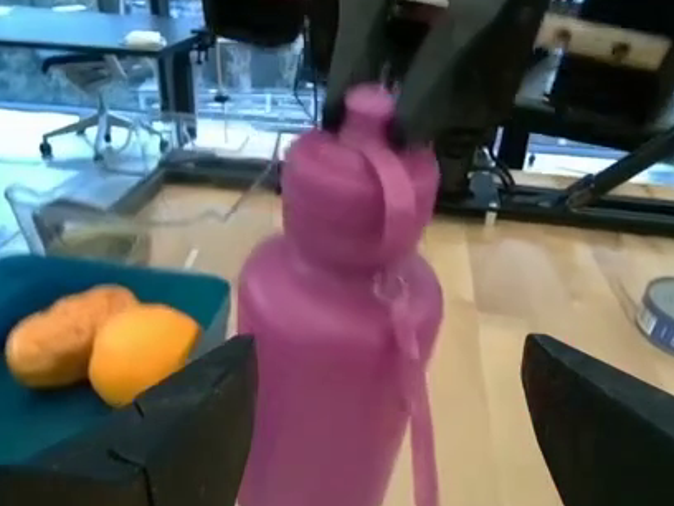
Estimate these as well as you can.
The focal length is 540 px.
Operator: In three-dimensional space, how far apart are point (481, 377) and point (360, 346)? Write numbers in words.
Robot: twenty-nine centimetres
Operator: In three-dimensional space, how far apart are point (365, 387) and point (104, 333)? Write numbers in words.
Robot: twenty-four centimetres
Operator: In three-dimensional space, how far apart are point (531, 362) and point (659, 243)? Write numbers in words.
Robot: sixty-four centimetres
